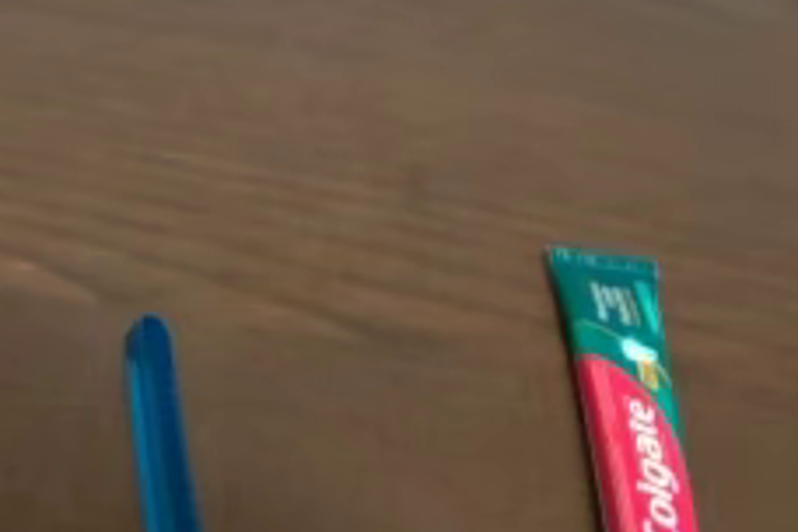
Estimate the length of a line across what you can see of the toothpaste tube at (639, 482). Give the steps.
Real size ~ 2.3 cm
Edge pixels: (599, 490), (689, 473)
Apparent size = sqrt((689 - 599)**2 + (490 - 473)**2) = 92 px
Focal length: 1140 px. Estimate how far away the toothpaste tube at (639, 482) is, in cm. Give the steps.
Distance = focal length * real size / apparent size = 1140 * 2.3 / 92 = 28.5 cm
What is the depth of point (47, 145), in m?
0.372
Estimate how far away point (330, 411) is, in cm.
30.2
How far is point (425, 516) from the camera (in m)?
0.280
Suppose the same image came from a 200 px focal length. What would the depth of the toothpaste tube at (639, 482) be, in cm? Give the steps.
Distance = focal length * real size / apparent size = 200 * 2.3 / 92 = 5.0 cm
